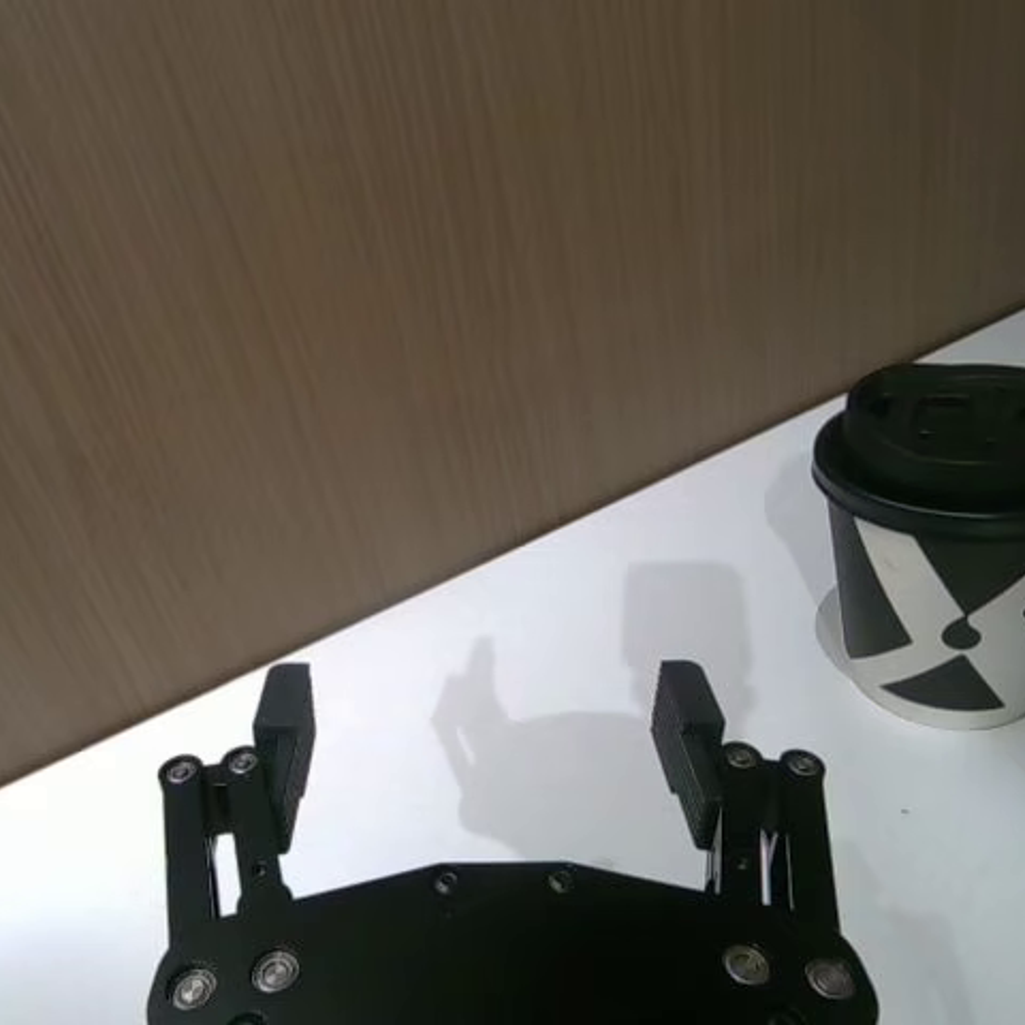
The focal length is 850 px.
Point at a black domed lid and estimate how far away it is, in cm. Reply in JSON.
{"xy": [938, 449], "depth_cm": 24.4}
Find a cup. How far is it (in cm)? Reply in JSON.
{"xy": [976, 481], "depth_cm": 23.3}
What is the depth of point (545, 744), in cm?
33.0
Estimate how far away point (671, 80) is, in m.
0.39
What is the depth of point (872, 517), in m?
0.25
